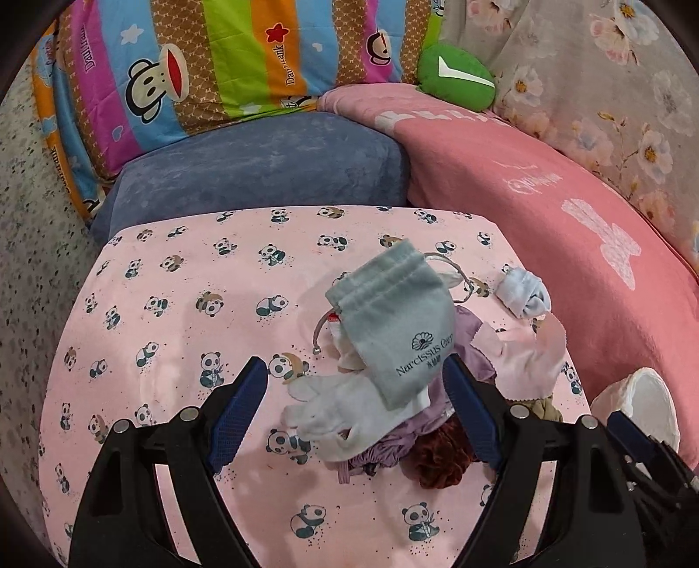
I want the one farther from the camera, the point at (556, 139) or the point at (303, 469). the point at (556, 139)
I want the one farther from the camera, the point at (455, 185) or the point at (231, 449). the point at (455, 185)
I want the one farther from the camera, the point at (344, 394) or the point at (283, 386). the point at (283, 386)
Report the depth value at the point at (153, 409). ~17.3 centimetres
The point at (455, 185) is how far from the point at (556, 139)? ~70.6 centimetres
